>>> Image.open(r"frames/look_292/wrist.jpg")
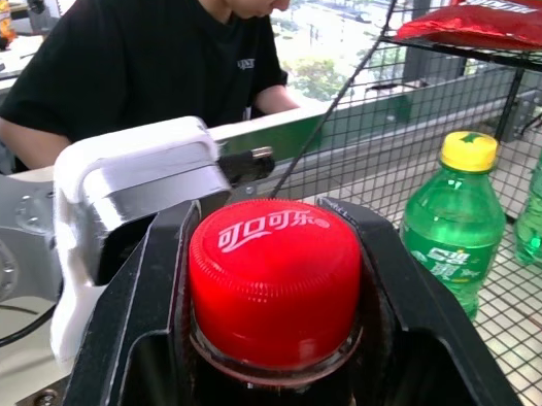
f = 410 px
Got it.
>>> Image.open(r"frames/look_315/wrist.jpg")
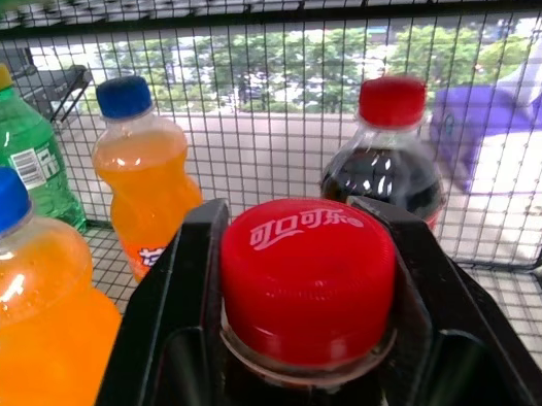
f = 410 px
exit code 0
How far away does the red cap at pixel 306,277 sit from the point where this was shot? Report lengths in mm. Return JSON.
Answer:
{"result_mm": 65}
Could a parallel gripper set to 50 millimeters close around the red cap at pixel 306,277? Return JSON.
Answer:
{"result": true}
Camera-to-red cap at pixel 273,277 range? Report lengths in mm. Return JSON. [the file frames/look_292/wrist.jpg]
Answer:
{"result_mm": 62}
